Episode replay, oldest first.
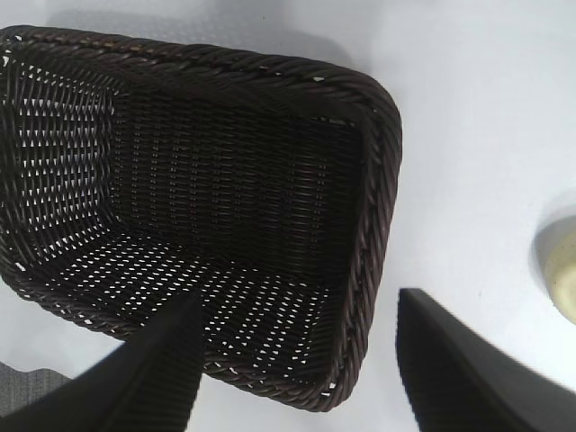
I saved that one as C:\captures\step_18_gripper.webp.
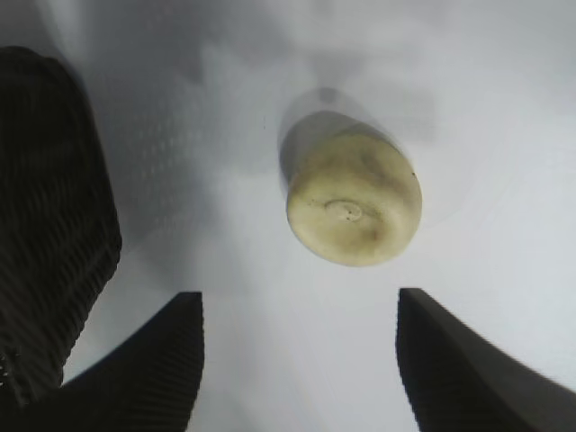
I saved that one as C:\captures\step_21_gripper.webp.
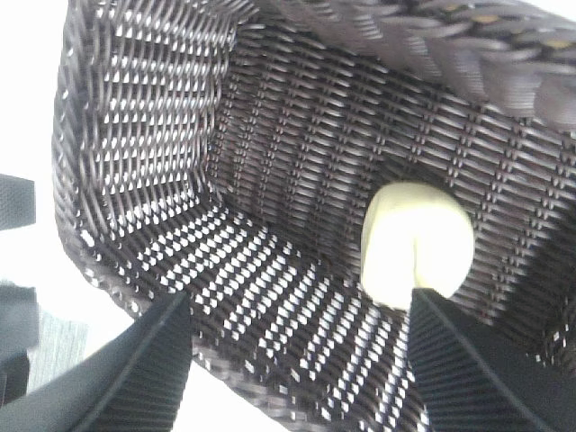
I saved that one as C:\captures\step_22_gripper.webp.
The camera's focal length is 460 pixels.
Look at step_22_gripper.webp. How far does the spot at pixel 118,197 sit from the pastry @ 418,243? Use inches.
6.5 inches

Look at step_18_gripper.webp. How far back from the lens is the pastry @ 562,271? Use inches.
10.2 inches

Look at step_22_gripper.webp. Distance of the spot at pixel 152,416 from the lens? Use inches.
3.7 inches

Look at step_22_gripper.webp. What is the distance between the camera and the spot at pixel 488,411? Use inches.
3.1 inches

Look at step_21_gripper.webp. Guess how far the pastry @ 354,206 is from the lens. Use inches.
7.6 inches

